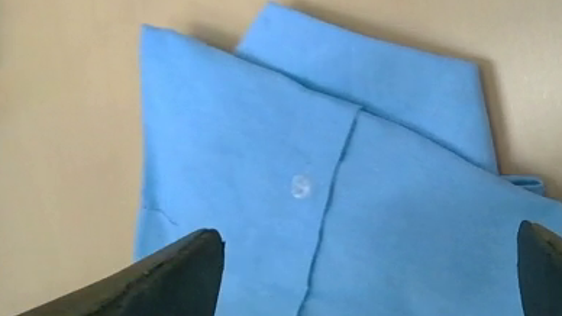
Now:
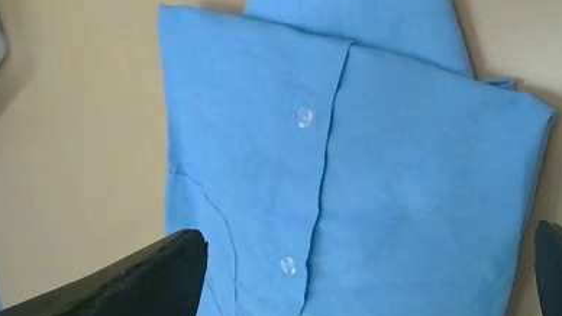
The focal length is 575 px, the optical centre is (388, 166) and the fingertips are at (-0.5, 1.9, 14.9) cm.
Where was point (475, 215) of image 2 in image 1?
out of view
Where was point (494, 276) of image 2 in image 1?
out of view
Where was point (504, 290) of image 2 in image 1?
out of view
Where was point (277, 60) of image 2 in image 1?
[272, 114]
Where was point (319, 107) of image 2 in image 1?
[317, 178]
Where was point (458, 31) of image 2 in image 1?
[485, 116]
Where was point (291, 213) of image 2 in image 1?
[277, 285]
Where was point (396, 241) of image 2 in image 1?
out of view
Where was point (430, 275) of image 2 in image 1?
out of view
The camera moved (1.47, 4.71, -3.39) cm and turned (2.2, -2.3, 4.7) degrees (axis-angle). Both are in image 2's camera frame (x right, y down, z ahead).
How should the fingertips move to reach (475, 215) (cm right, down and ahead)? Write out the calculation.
Same point in image 1: out of view, so can't triangulate
Depth ≈ 25.2 cm
Right of the camera = (x − centre x) × depth ÷ focal length = (475 − 388) × 25.2 ÷ 575 = 3.8 cm
Down from the camera = (y − centre y) × depth ÷ focal length = (215 − 166) × 25.2 ÷ 575 = 2.1 cm
From the fingertips = (right, down, depth) − fingertips = (3.8, 2.1, 25.2) − (-0.5, 1.9, 14.9) = (4.3, 0.2, 10.3) cm
Between the fingers? no
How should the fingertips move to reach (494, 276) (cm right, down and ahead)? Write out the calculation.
Same point in image 1: out of view, so can't triangulate
Depth ≈ 24.8 cm
Right of the camera = (x − centre x) × depth ÷ focal length = (494 − 388) × 24.8 ÷ 575 = 4.6 cm
Down from the camera = (y − centre y) × depth ÷ focal length = (276 − 166) × 24.8 ÷ 575 = 4.7 cm
From the fingertips = (right, down, depth) − fingertips = (4.6, 4.7, 24.8) − (-0.5, 1.9, 14.9) = (5.1, 2.8, 9.9) cm
Between the fingers? no
